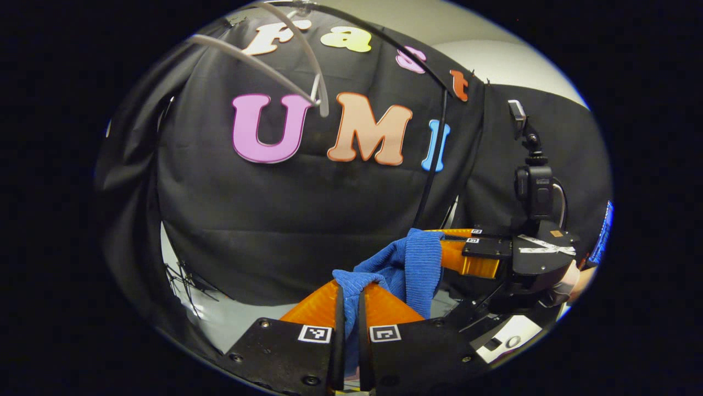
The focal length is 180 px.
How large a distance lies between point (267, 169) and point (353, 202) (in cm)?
38.1

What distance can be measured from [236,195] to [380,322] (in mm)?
628

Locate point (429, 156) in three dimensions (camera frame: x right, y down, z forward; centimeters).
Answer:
(34.8, -22.8, 71.7)

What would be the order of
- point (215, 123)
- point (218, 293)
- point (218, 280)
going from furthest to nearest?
point (218, 293) → point (218, 280) → point (215, 123)

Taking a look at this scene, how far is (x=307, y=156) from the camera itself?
0.58 metres

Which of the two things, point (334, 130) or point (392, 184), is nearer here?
point (334, 130)

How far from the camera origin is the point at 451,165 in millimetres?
702

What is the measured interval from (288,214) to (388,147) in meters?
0.49

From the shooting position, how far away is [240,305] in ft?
2.30

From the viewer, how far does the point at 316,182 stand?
2.085 ft

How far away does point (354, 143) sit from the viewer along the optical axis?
60.8 cm

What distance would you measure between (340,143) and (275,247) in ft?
1.77

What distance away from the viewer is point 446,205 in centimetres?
79.2

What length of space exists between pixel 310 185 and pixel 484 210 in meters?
0.85

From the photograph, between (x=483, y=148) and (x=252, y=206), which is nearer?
(x=252, y=206)

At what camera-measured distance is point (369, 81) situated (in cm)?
53.3

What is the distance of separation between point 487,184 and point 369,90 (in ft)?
2.44

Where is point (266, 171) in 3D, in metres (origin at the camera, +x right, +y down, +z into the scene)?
(-0.291, -0.114, 0.541)

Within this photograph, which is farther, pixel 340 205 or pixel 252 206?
pixel 340 205

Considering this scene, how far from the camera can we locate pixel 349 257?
2.650 ft

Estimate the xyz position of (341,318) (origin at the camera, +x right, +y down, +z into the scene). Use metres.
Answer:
(-0.006, 0.078, 0.081)

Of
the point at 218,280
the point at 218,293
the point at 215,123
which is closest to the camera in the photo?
the point at 215,123

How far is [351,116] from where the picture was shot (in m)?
0.55
